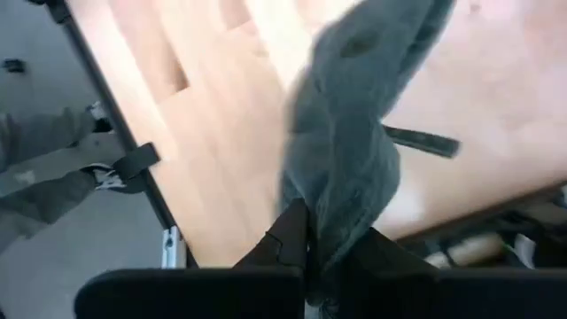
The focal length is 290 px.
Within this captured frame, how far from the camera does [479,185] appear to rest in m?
0.297

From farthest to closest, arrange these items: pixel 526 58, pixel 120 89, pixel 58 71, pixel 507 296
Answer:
pixel 58 71 → pixel 120 89 → pixel 526 58 → pixel 507 296

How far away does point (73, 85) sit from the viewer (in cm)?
118.7

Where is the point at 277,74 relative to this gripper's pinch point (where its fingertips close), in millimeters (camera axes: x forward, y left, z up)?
(196, 18, 111)

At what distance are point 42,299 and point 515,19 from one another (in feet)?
6.963

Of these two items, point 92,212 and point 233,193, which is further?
point 92,212

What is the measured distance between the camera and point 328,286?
7.7 cm

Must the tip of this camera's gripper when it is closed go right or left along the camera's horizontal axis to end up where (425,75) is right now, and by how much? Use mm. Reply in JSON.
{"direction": "right", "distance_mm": 131}

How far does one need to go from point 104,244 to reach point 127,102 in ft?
4.398

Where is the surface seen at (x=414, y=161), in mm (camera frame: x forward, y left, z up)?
(302, -138, 0)

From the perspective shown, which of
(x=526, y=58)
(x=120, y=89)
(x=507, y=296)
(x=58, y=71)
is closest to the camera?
(x=507, y=296)

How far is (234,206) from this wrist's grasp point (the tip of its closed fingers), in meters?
0.244

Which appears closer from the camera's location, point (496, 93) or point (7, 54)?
point (496, 93)

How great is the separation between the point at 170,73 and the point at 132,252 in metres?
1.310

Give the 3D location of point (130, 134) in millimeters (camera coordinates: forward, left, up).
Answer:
(341, 184, 33)

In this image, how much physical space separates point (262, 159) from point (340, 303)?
25.5 centimetres

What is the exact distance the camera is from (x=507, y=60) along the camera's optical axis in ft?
0.898

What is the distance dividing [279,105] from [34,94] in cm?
141.7

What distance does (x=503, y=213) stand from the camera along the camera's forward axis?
0.283 meters

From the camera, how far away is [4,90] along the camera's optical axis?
123.1 cm

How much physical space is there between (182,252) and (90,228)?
4.428 feet

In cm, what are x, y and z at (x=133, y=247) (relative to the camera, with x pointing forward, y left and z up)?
(135.3, 71.9, -40.7)

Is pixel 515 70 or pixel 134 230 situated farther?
pixel 134 230

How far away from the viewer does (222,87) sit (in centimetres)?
31.6

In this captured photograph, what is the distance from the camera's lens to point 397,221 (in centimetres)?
31.7

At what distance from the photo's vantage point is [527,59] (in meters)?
0.271

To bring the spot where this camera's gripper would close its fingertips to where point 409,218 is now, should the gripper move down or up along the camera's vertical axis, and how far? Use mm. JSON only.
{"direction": "down", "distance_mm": 44}
